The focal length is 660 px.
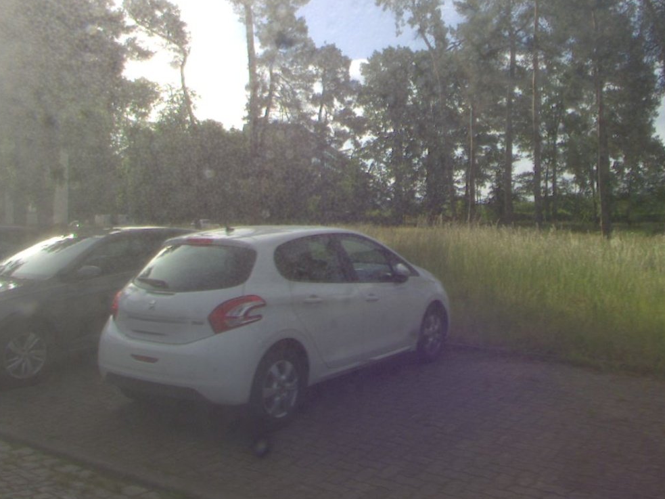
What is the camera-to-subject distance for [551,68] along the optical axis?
3770 cm

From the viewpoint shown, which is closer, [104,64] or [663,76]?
[104,64]

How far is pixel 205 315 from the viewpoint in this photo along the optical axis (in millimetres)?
4933

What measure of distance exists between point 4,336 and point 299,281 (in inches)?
119

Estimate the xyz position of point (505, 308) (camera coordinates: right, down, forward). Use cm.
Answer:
(241, 78, 920)

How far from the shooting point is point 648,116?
132 feet

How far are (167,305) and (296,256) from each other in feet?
3.65

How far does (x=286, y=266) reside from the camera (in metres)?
5.33

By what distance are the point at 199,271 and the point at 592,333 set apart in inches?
181

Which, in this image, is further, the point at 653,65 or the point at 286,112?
the point at 286,112

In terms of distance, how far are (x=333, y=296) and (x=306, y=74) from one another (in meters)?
60.6

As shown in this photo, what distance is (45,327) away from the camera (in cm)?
689

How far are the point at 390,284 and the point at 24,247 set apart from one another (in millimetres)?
4443

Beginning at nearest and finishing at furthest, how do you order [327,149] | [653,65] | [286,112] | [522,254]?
[522,254] → [653,65] → [327,149] → [286,112]

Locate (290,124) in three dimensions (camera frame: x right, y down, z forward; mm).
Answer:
(-4179, -11973, 66094)

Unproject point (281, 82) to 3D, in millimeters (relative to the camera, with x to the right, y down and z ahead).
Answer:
(-4756, -15252, 62416)

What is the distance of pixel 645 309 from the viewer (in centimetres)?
799

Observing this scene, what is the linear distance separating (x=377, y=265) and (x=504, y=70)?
40.8 m

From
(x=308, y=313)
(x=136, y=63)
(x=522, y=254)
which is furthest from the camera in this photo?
(x=136, y=63)

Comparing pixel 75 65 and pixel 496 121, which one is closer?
pixel 75 65

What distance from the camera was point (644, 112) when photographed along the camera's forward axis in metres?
40.3

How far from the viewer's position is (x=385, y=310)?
6322mm

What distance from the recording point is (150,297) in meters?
5.23
